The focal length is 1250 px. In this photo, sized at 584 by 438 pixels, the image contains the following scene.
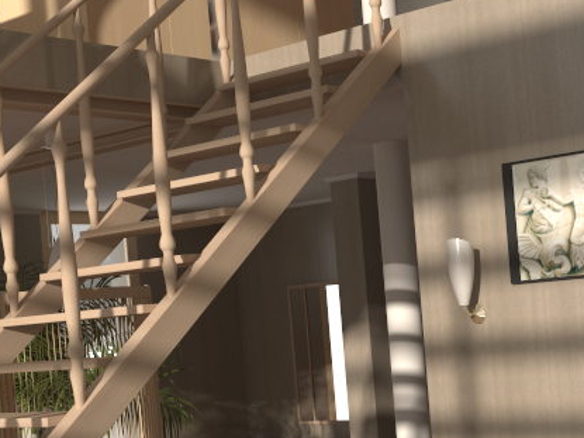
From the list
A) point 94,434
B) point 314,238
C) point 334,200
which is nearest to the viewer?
point 94,434

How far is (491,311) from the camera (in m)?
5.08

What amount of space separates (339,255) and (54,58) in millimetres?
3603

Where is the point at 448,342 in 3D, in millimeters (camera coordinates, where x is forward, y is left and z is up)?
(5230, -660, -523)

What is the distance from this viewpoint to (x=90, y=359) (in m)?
4.17

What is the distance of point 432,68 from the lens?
5.30 metres

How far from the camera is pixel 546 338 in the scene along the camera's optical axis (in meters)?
4.90

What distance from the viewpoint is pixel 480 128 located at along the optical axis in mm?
5132

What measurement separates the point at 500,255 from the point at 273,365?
572cm

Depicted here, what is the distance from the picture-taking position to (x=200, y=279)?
443 centimetres

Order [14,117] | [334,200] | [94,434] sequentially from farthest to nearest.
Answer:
1. [334,200]
2. [14,117]
3. [94,434]

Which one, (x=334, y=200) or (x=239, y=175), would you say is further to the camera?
(x=334, y=200)

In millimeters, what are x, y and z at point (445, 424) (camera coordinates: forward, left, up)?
(5236, -651, -873)

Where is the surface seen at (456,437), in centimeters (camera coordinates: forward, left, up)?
(519, -69, -92)

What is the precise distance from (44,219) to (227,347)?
6.73 ft

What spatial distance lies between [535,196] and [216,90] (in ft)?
6.04

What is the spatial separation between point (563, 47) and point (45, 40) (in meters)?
2.15

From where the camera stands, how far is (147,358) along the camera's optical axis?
13.8ft

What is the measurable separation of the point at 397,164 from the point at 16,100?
8.13 feet

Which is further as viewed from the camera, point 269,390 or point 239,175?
point 269,390

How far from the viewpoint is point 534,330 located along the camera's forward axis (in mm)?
4937

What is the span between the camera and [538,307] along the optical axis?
4925mm

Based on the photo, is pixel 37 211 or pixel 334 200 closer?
pixel 334 200
